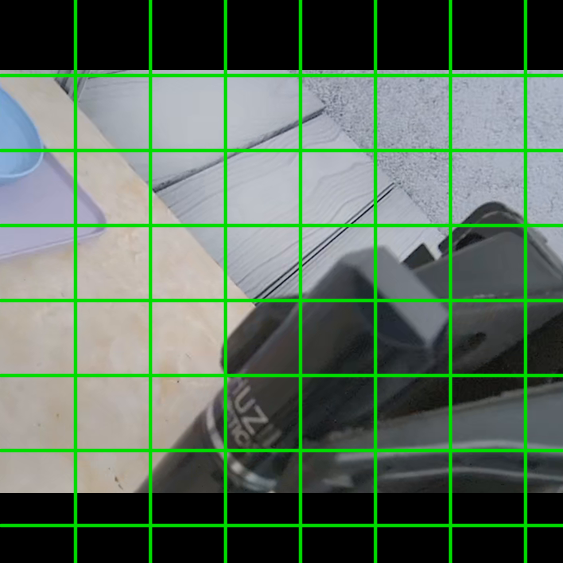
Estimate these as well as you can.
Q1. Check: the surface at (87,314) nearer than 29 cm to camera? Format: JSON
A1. {"value": false}

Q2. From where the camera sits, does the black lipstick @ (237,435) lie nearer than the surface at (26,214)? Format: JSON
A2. {"value": true}

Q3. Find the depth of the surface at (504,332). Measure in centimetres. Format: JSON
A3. {"value_cm": 13.5}

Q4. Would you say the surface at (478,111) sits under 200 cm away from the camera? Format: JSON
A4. {"value": true}

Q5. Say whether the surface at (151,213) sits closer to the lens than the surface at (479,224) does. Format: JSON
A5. {"value": false}

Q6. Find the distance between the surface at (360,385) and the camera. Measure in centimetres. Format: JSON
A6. {"value_cm": 8.8}

